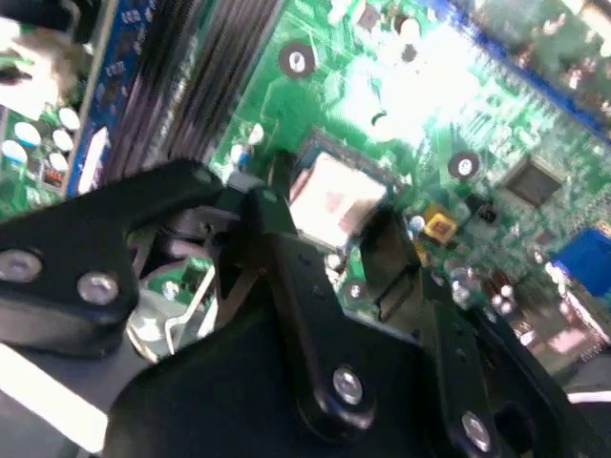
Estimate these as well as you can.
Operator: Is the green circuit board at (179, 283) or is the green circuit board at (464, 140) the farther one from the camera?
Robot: The green circuit board at (179, 283), I'd say.
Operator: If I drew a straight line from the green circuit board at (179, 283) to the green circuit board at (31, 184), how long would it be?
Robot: I get 7.2 centimetres.
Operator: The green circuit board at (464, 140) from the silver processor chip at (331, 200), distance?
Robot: I'd say 5.4 centimetres.
